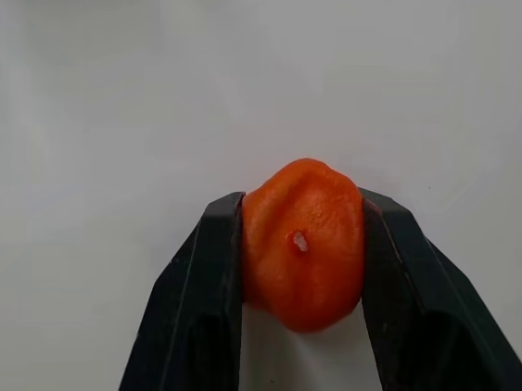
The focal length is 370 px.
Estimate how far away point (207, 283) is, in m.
0.064
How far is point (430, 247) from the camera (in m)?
0.066
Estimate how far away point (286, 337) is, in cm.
9.9
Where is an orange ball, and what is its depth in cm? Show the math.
Location: (303, 219)
Edge pixels: (301, 331), (304, 159)
Apparent size = sqrt((304 - 301)^2 + (331 - 159)^2) = 172 px
True size: about 3.9 cm
Distance = focal length * true size / apparent size = 370 * 3.9 / 172 = 8.4 cm
